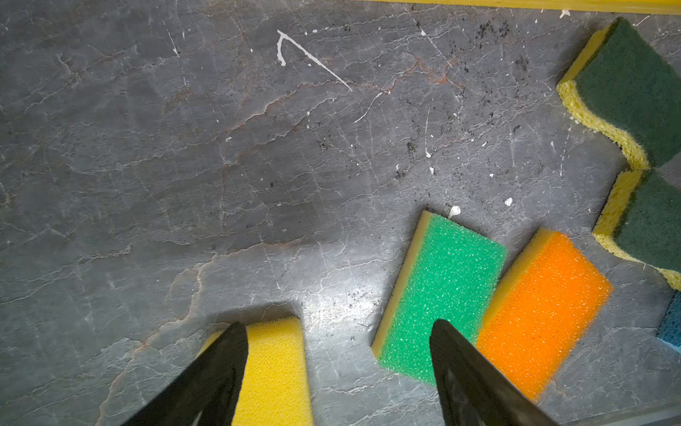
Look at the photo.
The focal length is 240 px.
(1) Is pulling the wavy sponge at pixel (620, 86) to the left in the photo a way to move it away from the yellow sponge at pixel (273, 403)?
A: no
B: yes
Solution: A
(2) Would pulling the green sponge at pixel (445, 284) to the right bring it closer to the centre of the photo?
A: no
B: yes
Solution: A
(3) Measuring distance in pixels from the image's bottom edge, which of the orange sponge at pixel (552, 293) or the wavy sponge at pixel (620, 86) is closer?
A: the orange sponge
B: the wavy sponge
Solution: A
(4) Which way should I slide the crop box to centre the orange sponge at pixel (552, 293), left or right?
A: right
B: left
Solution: A
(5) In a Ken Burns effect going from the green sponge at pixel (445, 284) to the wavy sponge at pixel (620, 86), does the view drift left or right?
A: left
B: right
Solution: B
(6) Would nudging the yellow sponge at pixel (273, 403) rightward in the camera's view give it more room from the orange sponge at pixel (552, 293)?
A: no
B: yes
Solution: A
